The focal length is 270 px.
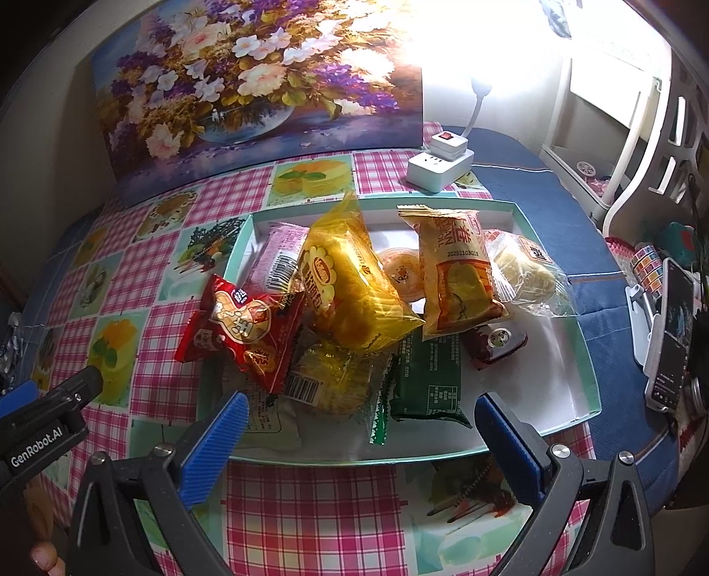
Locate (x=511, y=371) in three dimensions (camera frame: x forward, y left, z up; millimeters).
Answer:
(187, -120, -47)

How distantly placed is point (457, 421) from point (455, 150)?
30.6 cm

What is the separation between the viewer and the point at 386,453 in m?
0.165

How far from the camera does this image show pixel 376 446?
168 mm

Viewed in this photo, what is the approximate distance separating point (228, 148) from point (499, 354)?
0.470 m

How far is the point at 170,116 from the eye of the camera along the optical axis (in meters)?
0.286

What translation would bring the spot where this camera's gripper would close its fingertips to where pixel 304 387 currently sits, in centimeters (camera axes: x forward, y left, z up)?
(3.4, 3.5, -1.1)

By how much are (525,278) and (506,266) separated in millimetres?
17

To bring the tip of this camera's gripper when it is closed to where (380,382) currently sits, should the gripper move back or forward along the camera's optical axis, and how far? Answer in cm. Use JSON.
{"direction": "forward", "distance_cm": 4.8}

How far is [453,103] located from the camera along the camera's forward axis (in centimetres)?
40.0

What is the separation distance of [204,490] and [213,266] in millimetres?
256

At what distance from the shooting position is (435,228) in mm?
170

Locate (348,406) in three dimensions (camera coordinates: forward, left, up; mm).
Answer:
(163, 7, -59)

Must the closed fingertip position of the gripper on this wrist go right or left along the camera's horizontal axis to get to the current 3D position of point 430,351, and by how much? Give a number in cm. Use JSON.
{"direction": "right", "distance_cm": 4.5}

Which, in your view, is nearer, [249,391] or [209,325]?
[209,325]

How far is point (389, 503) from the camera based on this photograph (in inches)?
5.78

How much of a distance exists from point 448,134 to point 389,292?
285 mm

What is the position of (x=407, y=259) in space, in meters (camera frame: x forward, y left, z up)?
(0.192, -0.035, 0.037)

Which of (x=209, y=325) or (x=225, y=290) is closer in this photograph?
(x=209, y=325)

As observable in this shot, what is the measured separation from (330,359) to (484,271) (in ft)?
0.359

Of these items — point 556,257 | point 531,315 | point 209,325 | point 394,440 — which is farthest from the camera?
point 556,257

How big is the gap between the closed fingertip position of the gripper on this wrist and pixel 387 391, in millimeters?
51

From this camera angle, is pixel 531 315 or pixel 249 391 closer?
pixel 249 391

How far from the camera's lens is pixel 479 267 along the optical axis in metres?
0.154

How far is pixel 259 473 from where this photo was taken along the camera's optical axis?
16.0cm

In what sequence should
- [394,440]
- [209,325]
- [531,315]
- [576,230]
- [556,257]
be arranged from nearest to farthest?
[209,325], [394,440], [531,315], [556,257], [576,230]

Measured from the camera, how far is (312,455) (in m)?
0.166
